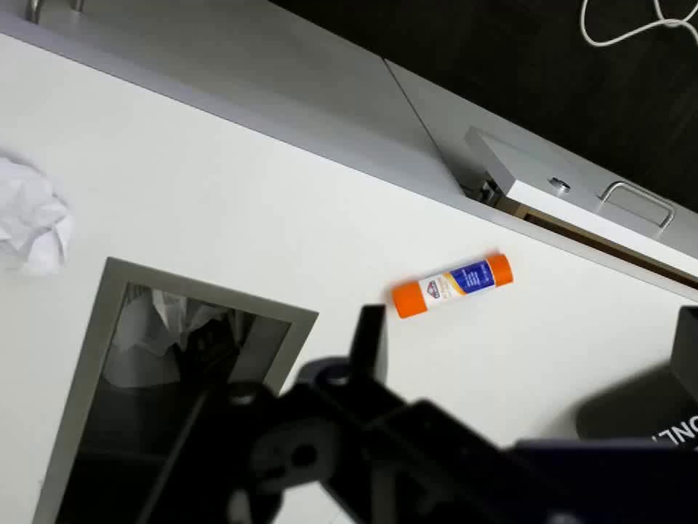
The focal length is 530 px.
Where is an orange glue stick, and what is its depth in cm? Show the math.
Location: (426, 293)
Endpoints: (395, 304), (509, 267)
Apparent size = √((509 - 395)² + (304 - 267)²) = 120 px
True size ≈ 10.7 cm
Distance from the camera = focal length × true size / apparent size = 530 × 10.7 / 120 = 47.3 cm
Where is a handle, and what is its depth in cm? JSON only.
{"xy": [619, 184], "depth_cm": 63.0}
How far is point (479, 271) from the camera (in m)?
0.465
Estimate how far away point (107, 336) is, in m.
0.459
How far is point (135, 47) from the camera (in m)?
0.477
